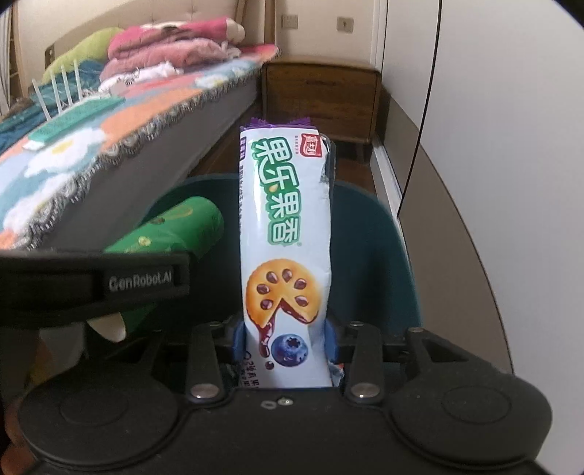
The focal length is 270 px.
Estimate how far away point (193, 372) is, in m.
0.065
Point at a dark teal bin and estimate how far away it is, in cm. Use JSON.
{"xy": [372, 289], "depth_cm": 24.5}
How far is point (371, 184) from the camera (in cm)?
105.5
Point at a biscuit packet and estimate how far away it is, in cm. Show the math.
Location: (287, 167)
Edges: (240, 253), (329, 254)
Apparent size = sqrt((329 - 240)**2 + (254 - 253)**2) = 89 px
True size ~ 4.1 cm
Depth = focal length * true size / apparent size = 270 * 4.1 / 89 = 12.4 cm
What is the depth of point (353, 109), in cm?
100.2
